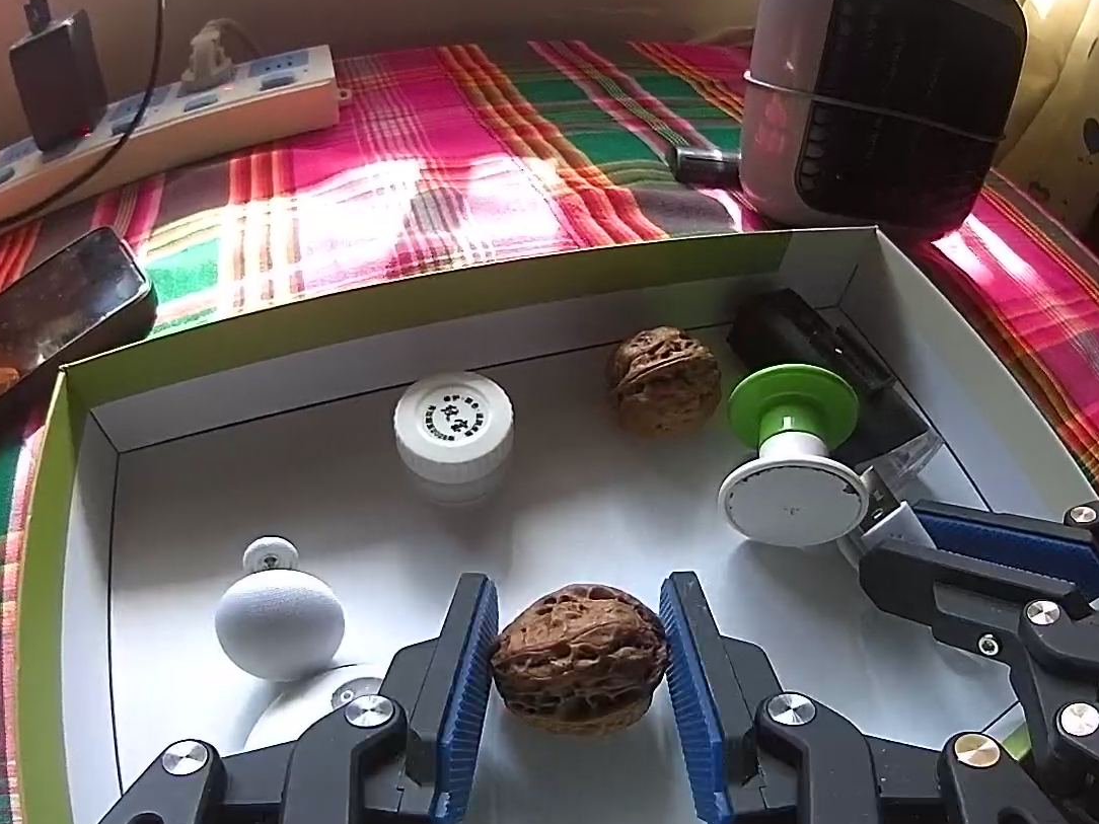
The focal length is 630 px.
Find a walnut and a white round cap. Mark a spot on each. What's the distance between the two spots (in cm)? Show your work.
Walnut: at (578, 665), depth ~ 9.8 cm
White round cap: at (454, 423), depth ~ 13.5 cm
Difference in the image plane ~ 4.8 cm
Depth difference = 13.5 - 9.8 = 3.7 cm
Total distance = sqrt(difference in the image plane**2 + depth difference**2) = sqrt(4.8**2 + 3.7**2) = 6.1 cm
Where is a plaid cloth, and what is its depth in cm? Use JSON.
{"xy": [460, 152], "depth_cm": 25.6}
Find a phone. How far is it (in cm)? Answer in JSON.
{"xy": [88, 299], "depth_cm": 16.4}
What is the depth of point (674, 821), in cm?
10.4
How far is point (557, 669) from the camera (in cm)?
9.8
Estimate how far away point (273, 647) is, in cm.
10.1
